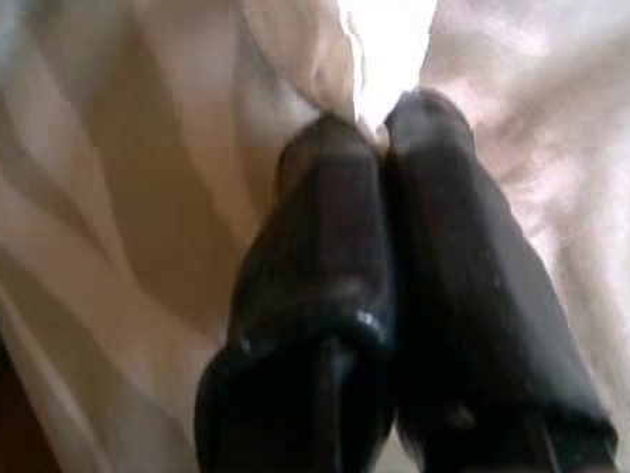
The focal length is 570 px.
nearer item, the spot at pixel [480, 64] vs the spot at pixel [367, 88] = the spot at pixel [367, 88]
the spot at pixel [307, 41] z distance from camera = 0.087 metres
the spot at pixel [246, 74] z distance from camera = 0.101 metres
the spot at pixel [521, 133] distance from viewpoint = 0.100 metres
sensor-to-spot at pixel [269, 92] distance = 0.100 metres
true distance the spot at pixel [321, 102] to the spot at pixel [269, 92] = 0.017 metres
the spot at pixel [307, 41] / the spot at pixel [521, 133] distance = 0.043 metres
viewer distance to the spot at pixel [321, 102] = 0.086 metres
